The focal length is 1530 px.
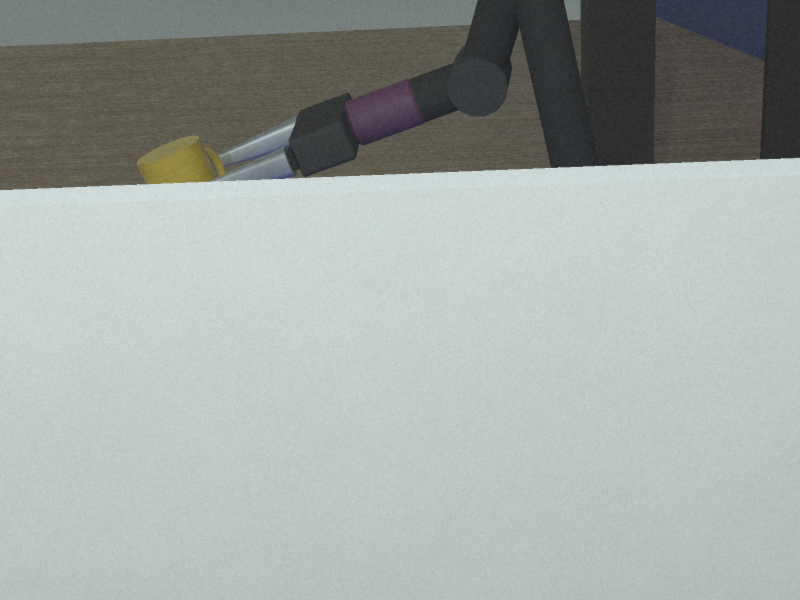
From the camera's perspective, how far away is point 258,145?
1710 mm

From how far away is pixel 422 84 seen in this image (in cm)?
160.9

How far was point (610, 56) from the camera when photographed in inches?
132.38

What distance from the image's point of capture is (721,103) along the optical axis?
4775 mm

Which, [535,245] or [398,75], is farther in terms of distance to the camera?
[398,75]

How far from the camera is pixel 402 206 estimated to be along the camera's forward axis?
2.181 feet

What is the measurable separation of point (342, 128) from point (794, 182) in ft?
3.161

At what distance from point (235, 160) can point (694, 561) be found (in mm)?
1070

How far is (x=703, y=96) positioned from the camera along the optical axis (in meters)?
4.846

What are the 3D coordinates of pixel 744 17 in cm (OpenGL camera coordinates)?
(117.2, 96.1, -519.2)

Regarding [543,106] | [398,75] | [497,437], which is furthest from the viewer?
[398,75]

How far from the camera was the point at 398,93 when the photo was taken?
63.48 inches

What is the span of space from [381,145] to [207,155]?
292.9 centimetres

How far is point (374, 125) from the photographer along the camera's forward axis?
1618 mm

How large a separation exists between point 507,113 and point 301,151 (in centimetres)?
327.6

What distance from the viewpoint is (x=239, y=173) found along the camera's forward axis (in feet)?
5.249

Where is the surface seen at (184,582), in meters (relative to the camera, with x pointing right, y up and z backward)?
(-0.107, -0.140, -0.756)

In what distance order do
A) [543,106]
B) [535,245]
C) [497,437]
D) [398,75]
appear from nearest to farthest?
[535,245] < [497,437] < [543,106] < [398,75]

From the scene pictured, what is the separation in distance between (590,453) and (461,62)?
924 mm

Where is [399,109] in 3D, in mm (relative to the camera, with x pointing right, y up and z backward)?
(-1, 201, -1611)

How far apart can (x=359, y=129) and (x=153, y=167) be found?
0.729 ft

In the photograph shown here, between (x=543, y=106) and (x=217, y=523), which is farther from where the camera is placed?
(x=543, y=106)
